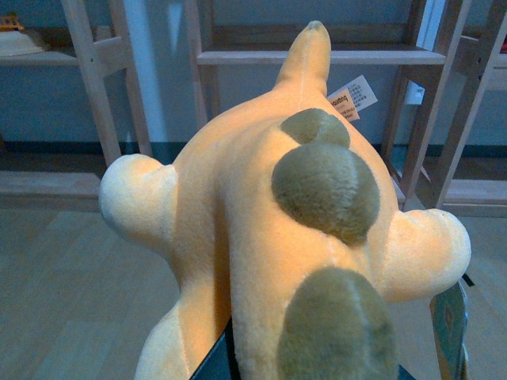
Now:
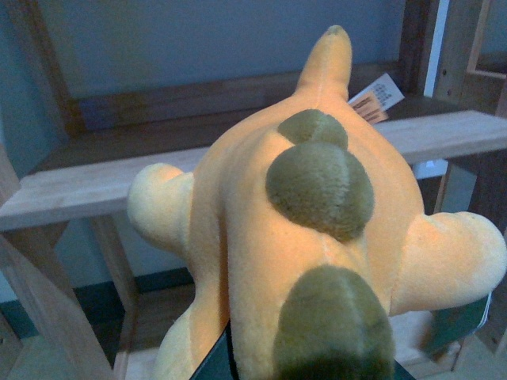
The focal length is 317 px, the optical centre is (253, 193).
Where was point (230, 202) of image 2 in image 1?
moved
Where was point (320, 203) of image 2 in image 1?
moved
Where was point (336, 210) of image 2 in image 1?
moved
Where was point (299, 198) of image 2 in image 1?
moved
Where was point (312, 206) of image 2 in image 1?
moved
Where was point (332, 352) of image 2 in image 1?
on the gripper
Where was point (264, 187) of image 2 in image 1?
moved
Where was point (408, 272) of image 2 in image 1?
moved
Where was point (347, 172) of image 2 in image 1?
moved
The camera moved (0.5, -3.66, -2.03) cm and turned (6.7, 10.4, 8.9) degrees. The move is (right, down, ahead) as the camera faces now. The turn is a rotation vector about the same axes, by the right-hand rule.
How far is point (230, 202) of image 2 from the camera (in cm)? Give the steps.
In image 1: it moved, so can't triangulate
Depth by eye: about 8.8 cm
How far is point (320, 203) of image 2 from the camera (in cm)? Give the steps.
In image 1: it moved, so can't triangulate
Depth by eye: about 6.4 cm
